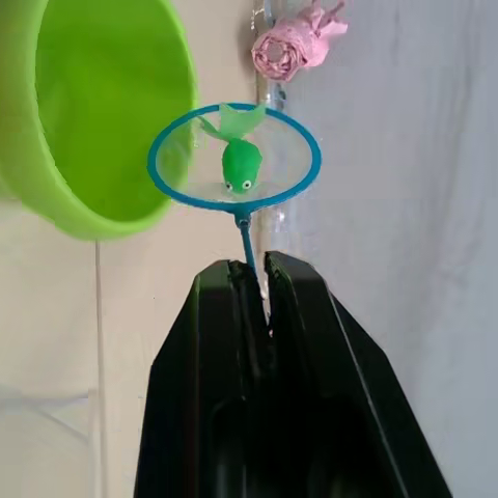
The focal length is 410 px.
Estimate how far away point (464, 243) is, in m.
0.57
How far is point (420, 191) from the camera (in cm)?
58.0
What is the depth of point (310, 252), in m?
0.66
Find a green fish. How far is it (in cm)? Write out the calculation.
Position in the image: (239, 162)
Edge pixels: (230, 190), (232, 108)
Size in pixels = sqrt((232 - 230)^2 + (190 - 108)^2) = 82 px
Real size ≈ 3.7 cm
Distance = focal length * real size / size in pixels = 410 * 3.7 / 82 = 18.5 cm
